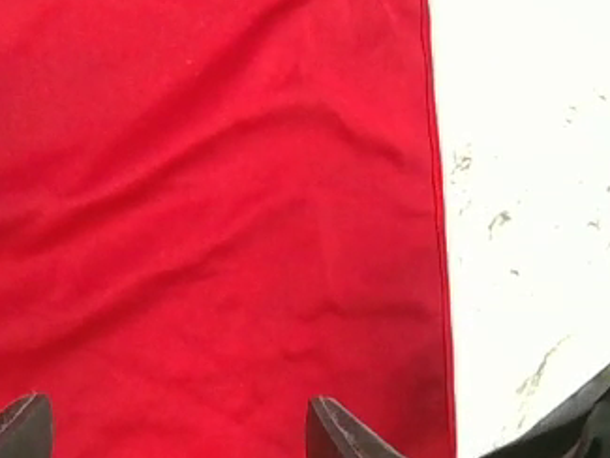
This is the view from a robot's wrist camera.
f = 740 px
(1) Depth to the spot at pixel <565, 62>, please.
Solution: 0.501 metres.
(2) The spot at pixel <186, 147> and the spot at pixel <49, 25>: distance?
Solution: 0.071 metres.
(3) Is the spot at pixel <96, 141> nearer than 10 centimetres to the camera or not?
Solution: No.
